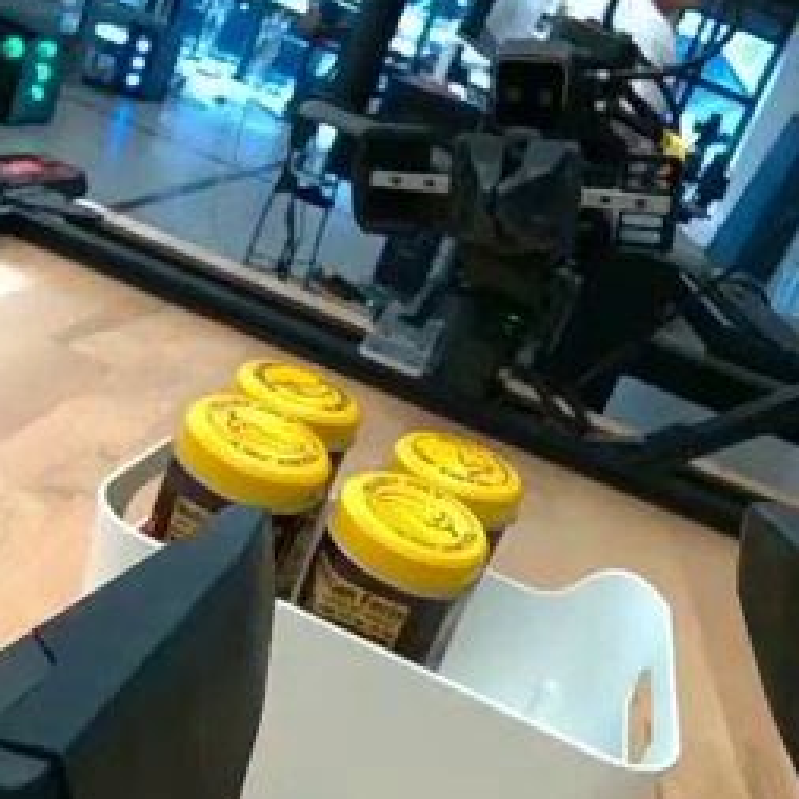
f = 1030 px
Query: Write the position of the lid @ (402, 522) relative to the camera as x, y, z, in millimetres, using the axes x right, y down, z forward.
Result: (-1, 40, 301)
